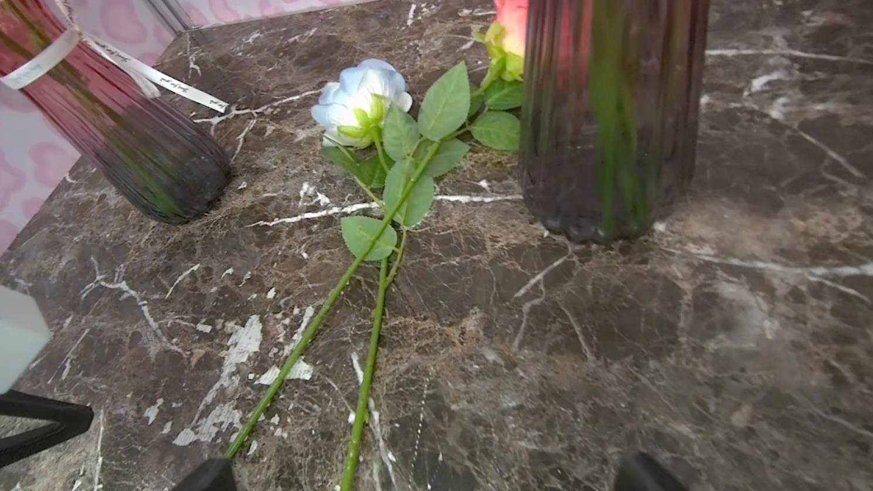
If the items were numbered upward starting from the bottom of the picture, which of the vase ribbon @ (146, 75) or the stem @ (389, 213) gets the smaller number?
the stem
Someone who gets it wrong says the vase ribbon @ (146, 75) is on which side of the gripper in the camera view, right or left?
right
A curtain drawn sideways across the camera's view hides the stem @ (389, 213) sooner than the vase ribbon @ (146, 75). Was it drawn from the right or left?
right
